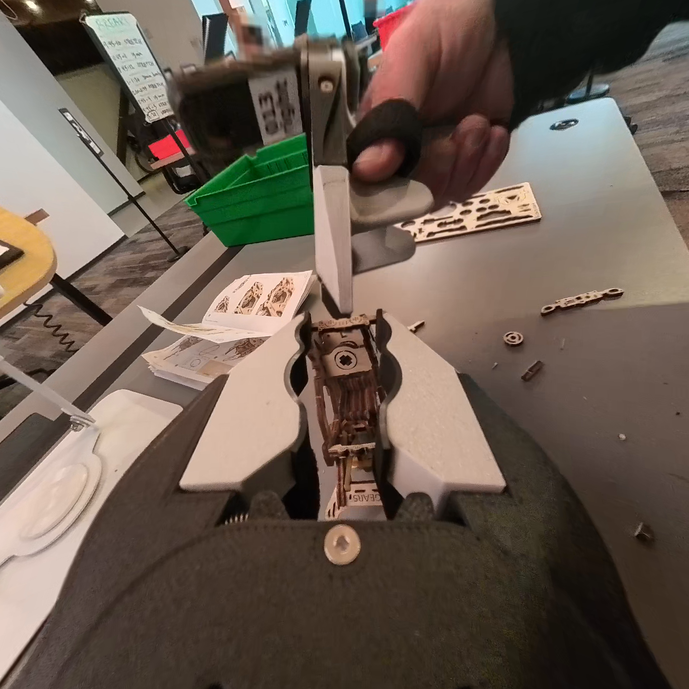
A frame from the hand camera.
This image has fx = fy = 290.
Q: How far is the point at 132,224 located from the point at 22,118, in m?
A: ~1.458 m
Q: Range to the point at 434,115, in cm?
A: ~16.0 cm
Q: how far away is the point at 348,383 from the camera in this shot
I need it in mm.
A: ~155 mm
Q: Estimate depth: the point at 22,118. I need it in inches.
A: ~139.4 in
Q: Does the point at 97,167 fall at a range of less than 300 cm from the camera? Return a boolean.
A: false
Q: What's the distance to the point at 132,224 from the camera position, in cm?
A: ~435.6 cm
